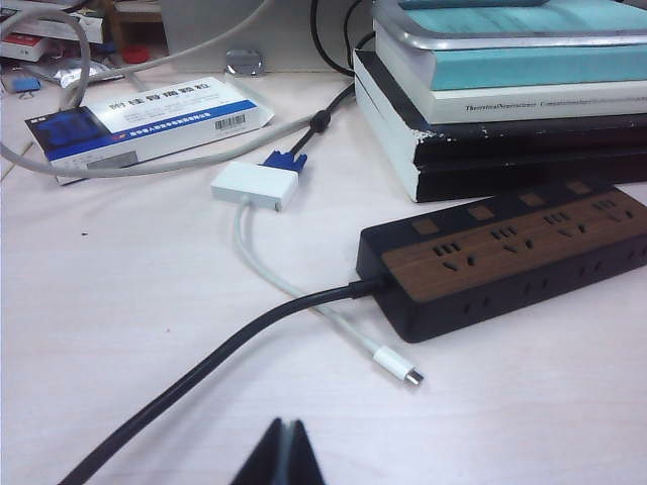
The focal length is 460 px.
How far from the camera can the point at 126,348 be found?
25.0cm

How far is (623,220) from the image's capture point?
0.298 m

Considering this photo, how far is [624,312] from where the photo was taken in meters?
0.278

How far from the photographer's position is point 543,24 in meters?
0.406

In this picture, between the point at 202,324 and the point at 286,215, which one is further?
the point at 286,215

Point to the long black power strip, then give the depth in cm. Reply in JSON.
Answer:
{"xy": [506, 254], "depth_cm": 26.9}

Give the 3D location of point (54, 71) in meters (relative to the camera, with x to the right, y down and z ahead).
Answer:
(-0.326, -0.202, 0.539)

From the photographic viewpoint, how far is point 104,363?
0.243m

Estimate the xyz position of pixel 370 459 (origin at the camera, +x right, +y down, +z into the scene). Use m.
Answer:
(0.017, 0.097, 0.206)

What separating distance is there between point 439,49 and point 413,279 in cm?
19.7

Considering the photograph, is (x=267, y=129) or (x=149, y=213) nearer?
(x=149, y=213)

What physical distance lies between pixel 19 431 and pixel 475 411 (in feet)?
0.708

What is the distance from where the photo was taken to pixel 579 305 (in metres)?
0.281

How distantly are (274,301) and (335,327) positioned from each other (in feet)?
0.138

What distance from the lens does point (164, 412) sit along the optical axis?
0.222 meters

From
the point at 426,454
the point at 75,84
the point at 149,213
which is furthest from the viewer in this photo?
the point at 75,84

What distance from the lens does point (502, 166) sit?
35.7 centimetres

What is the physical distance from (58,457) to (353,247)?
0.202 m
